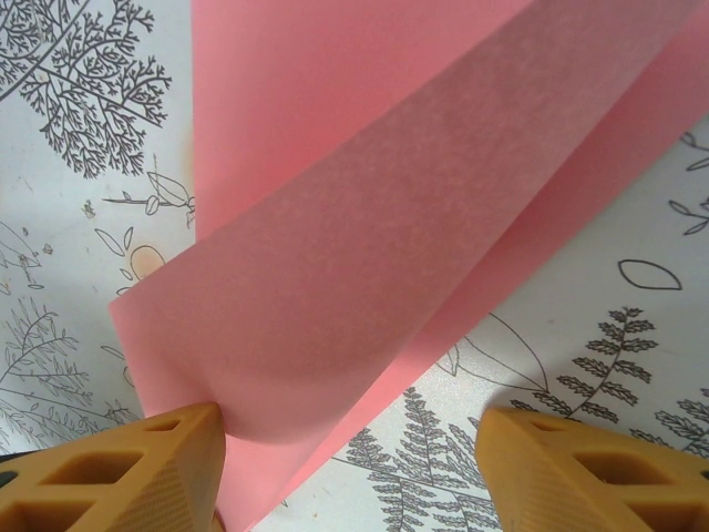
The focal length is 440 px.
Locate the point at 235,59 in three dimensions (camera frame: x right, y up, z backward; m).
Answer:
(-0.022, 0.037, -0.078)

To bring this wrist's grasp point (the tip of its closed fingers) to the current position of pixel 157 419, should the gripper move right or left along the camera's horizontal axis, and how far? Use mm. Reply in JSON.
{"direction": "left", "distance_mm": 38}

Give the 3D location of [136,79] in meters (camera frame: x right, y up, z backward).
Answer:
(-0.047, 0.040, -0.093)

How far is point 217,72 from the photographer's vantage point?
8.1 centimetres

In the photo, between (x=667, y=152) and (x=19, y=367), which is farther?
(x=19, y=367)

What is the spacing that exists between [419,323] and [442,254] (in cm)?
1.4

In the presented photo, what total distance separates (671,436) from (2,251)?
181 mm

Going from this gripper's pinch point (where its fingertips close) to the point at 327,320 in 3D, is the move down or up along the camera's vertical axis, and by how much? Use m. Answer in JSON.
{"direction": "up", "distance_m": 0.024}

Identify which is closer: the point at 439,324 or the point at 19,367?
the point at 439,324

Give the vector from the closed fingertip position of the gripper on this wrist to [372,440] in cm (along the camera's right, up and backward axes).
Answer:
(0.4, -0.8, -1.1)

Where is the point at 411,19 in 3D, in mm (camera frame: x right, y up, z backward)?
(8, 37, -65)

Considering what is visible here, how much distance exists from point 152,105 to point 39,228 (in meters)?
0.062

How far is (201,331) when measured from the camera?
0.281ft

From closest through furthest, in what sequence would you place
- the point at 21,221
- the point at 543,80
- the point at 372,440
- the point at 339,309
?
the point at 543,80 < the point at 339,309 < the point at 372,440 < the point at 21,221

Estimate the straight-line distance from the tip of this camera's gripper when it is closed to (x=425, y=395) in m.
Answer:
0.016

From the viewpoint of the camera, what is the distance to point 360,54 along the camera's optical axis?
6.9 centimetres

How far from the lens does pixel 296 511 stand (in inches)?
4.96

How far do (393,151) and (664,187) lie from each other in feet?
0.133

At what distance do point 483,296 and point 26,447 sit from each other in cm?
20.4

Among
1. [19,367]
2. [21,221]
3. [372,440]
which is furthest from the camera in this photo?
[19,367]

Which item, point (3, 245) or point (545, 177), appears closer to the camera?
point (545, 177)

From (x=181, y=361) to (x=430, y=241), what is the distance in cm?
6.0

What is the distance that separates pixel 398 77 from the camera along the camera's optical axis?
2.68 inches

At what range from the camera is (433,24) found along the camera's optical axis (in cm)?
6.4

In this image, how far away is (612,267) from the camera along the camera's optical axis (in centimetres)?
7.0

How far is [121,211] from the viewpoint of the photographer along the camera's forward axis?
10.9 centimetres

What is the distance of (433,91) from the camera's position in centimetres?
5.7
